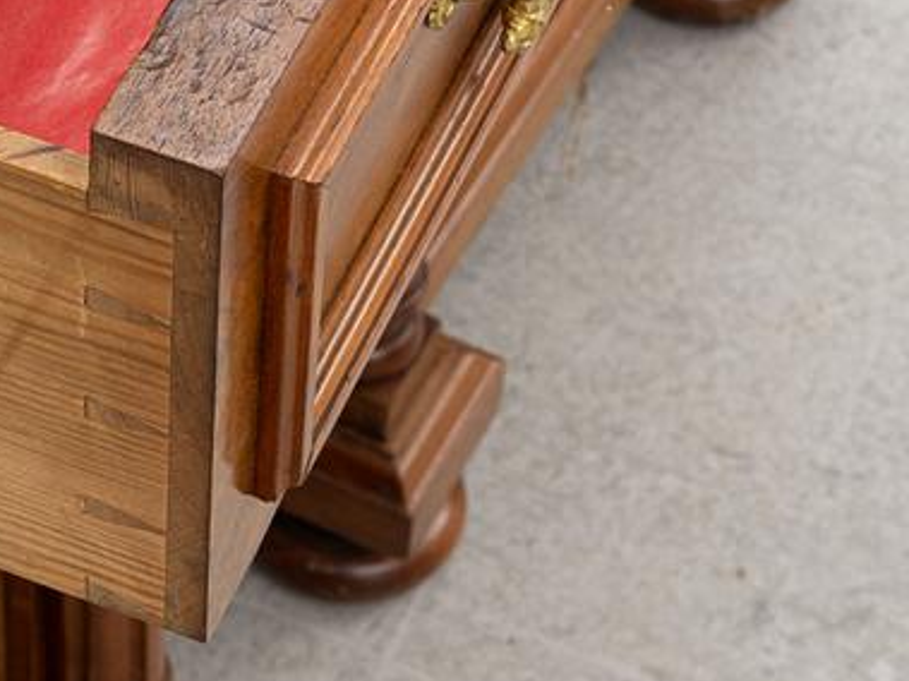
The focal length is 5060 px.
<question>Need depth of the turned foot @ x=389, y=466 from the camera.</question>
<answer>roughly 184.5 centimeters</answer>
